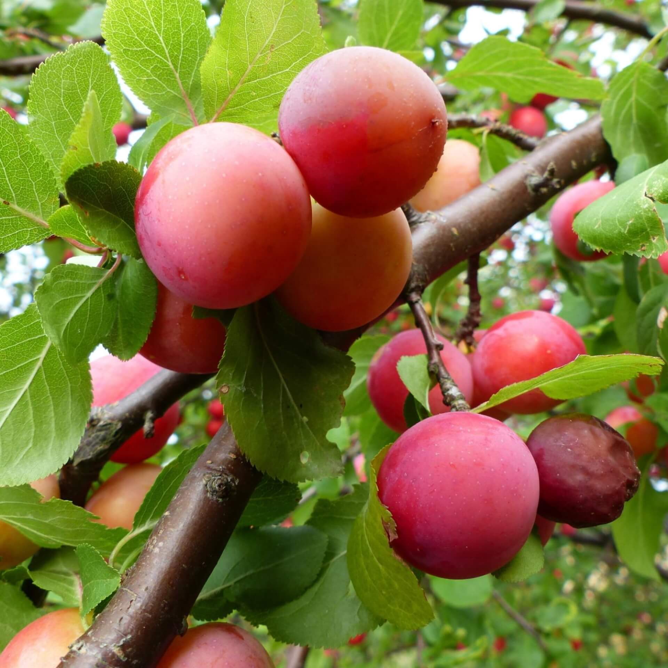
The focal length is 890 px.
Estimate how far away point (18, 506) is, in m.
0.175
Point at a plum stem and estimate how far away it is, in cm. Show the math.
Position in the image: (435, 355)
Opposite edges: (410, 292), (458, 410)
Size in pixels = √((458 - 410)² + (410 - 292)²) = 127 px
Real size ≈ 2.6 cm
Distance = focal length · real size / size in pixels = 890 · 2.6 / 127 = 18.2 cm
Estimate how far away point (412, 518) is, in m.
0.152
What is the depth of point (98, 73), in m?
0.162
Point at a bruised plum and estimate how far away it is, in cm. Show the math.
Position in the image: (582, 469)
Opposite edges: (556, 417), (609, 522)
Size in pixels = √((609 - 556)² + (522 - 417)²) = 118 px
Real size ≈ 2.2 cm
Distance = focal length · real size / size in pixels = 890 · 2.2 / 118 = 16.6 cm
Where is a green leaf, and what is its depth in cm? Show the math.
Position in the image: (283, 392)
Opposite edges: (257, 303), (307, 478)
Size in pixels = √((307 - 257)² + (478 - 303)²) = 182 px
Real size ≈ 3.4 cm
Distance = focal length · real size / size in pixels = 890 · 3.4 / 182 = 16.6 cm
